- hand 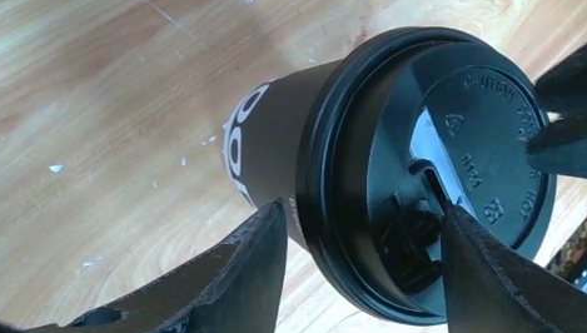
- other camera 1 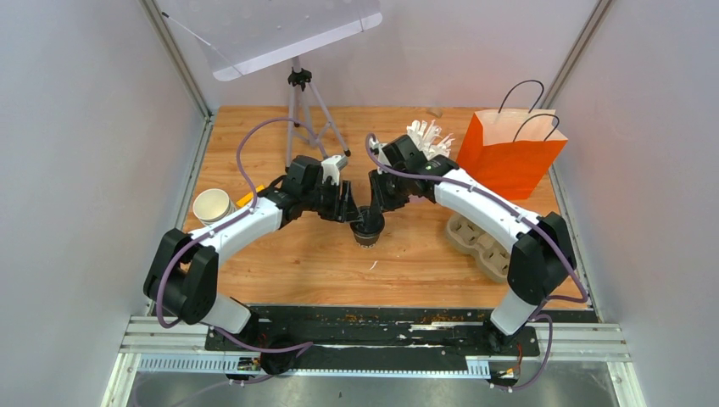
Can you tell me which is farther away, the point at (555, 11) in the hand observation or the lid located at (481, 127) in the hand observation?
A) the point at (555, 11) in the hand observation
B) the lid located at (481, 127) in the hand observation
A) the point at (555, 11) in the hand observation

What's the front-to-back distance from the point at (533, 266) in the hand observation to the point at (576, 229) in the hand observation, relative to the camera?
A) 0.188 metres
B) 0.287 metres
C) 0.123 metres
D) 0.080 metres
B) 0.287 metres

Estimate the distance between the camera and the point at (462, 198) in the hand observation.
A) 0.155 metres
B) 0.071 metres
A) 0.155 metres

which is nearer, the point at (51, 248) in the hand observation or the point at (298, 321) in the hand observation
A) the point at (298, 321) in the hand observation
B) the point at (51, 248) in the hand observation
B) the point at (51, 248) in the hand observation

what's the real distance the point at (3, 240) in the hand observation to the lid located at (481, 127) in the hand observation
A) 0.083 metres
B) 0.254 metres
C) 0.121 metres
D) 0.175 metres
D) 0.175 metres

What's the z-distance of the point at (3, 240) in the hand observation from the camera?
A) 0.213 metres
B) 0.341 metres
A) 0.213 metres

